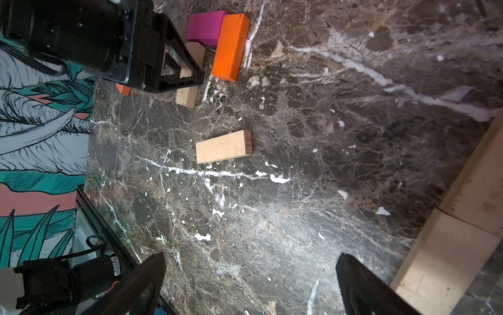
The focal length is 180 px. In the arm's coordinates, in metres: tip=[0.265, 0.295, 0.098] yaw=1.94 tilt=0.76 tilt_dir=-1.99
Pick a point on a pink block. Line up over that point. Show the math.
Pink block: pixel (205, 23)
Going straight down, the gripper lands at: (300, 223)
Gap right in the picture ≈ -0.107 m
Gap up in the picture ≈ 0.212 m
Picture right, in the arm's axes = (cos(yaw), sin(yaw)) = (cos(1.94), sin(1.94)) = (-0.361, 0.933)
Picture up, in the arm's axes = (-sin(yaw), cos(yaw)) = (-0.933, -0.361)
Move = gap right * picture right + gap up * picture up = -0.107 * (-0.361, 0.933) + 0.212 * (-0.933, -0.361) = (-0.159, -0.176) m
New position = tip + move = (0.265, 0.295) + (-0.159, -0.176) = (0.106, 0.119) m
Distance to move = sqrt((-0.159)^2 + (-0.176)^2) = 0.237 m
Already lined up (within 0.02 m)? 0.237 >= 0.02, so no
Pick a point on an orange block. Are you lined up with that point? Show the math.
Orange block: pixel (234, 29)
Going straight down, the gripper lands at: (300, 223)
Gap right in the picture ≈ -0.062 m
Gap up in the picture ≈ 0.187 m
Picture right, in the arm's axes = (cos(yaw), sin(yaw)) = (cos(1.94), sin(1.94)) = (-0.361, 0.933)
Picture up, in the arm's axes = (-sin(yaw), cos(yaw)) = (-0.933, -0.361)
Move = gap right * picture right + gap up * picture up = -0.062 * (-0.361, 0.933) + 0.187 * (-0.933, -0.361) = (-0.152, -0.125) m
New position = tip + move = (0.265, 0.295) + (-0.152, -0.125) = (0.113, 0.170) m
Distance to move = sqrt((-0.152)^2 + (-0.125)^2) = 0.197 m
Lined up (within 0.02 m)? 0.197 >= 0.02, so no
